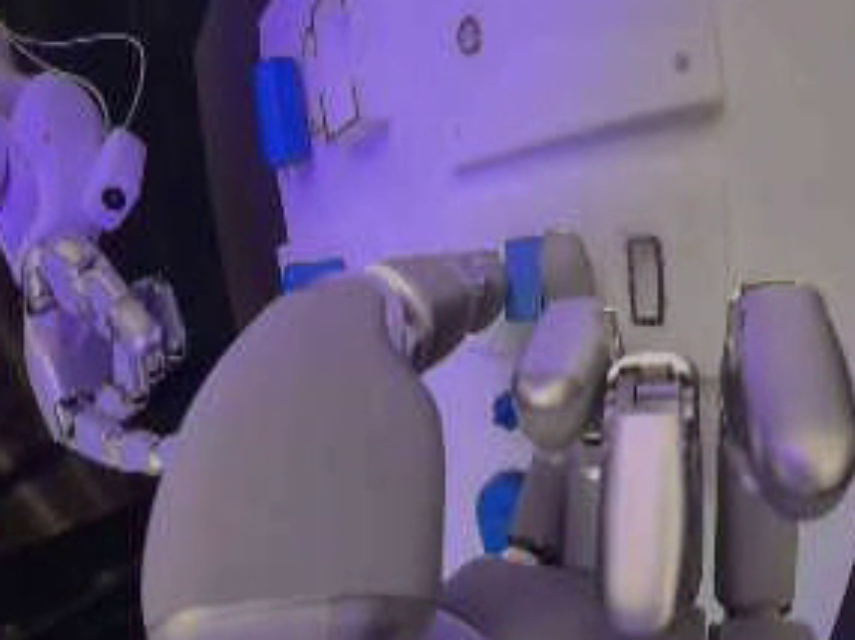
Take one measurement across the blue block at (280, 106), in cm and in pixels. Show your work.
Physical size ≈ 6.3 cm
Edge pixels: (275, 58), (287, 161)
Apparent size = √((287 − 275)² + (161 − 58)²) = 104 px
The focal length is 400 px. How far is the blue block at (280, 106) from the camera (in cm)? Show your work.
Depth = focal length × physical size ÷ apparent size = 400 × 6.3 ÷ 104 = 24.2 cm
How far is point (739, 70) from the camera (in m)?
0.091
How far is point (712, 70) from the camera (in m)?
0.093
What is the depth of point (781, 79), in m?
0.084
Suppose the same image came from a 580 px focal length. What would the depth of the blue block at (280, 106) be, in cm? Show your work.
Depth = focal length × physical size ÷ apparent size = 580 × 6.3 ÷ 104 = 35.1 cm
